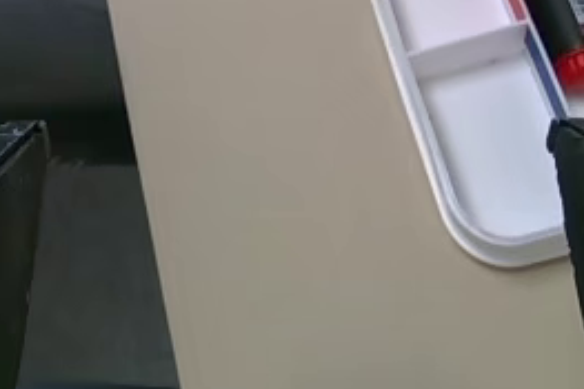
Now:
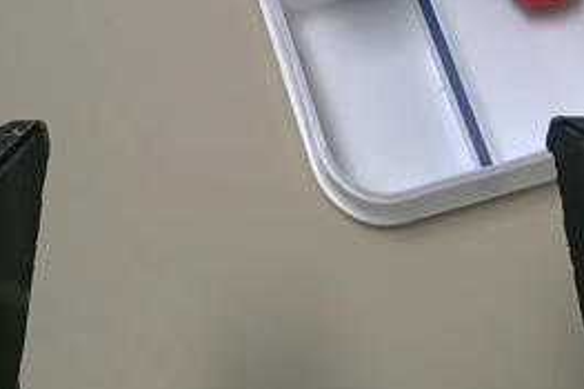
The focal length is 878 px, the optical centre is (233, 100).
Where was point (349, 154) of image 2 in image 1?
[475, 202]
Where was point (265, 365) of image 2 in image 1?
[399, 388]
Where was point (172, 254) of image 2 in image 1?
[316, 288]
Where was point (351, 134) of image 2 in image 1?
[477, 185]
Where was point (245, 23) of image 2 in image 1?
[380, 87]
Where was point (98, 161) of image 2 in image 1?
[251, 206]
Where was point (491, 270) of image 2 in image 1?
out of view
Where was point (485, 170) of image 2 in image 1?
out of view
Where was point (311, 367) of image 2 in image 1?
out of view
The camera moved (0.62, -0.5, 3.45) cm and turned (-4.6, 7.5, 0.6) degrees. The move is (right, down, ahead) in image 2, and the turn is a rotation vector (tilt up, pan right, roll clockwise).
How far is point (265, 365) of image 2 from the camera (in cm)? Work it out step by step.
Same point in image 1: (399, 388)
Lens distortion: small
Corrected for the turn = (399, 388) rotated by (4.6, -7.5, -0.6) degrees = (282, 307)
Shift in y = 307 - 365 = -58 px
Pixels from centre = 307 - 100 = 207 px
Depth = (focal length * move down - pixels from centre * move ahead) / shift = (878 * (-0.5) - 207 * 3.45) / (-58) = (-439 - 714.15) / (-58) = -1153.15 / (-58) = 19.9 cm
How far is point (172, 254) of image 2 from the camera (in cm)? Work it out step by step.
Same point in image 1: (316, 288)
Lens distortion: small
Corrected for the turn = (316, 288) rotated by (4.6, -7.5, -0.6) degrees = (202, 214)
Shift in y = 214 - 254 = -40 px
Pixels from centre = 214 - 100 = 114 px
Depth = (focal length * move down - pixels from centre * move ahead) / shift = (878 * (-0.5) - 114 * 3.45) / (-40) = (-439 - 393.3) / (-40) = -832.3 / (-40) = 20.8 cm
